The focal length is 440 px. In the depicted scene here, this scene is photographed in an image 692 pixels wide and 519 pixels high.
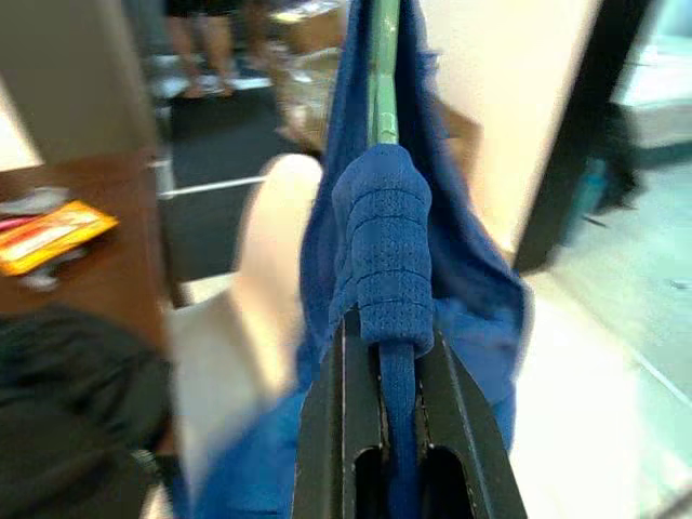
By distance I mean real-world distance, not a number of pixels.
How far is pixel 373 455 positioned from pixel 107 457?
0.307m

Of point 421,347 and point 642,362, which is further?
point 642,362

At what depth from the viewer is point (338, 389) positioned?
0.242 feet

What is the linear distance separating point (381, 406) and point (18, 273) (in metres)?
0.554

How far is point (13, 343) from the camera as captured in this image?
15.04 inches

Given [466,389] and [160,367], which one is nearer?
[466,389]

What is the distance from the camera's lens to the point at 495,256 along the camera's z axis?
144mm

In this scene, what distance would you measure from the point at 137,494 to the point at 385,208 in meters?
0.287

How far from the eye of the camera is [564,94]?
993mm

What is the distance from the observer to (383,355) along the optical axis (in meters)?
0.078

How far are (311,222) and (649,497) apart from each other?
43.22 inches

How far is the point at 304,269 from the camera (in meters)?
0.165

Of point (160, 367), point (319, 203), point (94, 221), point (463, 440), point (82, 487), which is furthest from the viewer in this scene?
point (94, 221)

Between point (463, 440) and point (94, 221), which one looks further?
point (94, 221)

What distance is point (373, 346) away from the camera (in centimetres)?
8.1

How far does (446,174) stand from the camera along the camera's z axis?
13.6cm

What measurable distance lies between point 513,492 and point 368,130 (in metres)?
0.099

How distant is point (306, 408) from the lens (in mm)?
76

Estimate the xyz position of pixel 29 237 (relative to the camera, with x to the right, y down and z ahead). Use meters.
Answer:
(-0.395, -0.021, 0.540)

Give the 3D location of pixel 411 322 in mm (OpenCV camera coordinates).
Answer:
(12, 12, 79)

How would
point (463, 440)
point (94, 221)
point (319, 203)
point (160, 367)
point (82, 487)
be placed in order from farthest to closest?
point (94, 221) > point (160, 367) > point (82, 487) > point (319, 203) > point (463, 440)

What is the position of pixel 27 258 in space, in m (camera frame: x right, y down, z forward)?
(-0.367, 0.006, 0.498)

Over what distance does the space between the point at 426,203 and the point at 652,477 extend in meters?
1.144
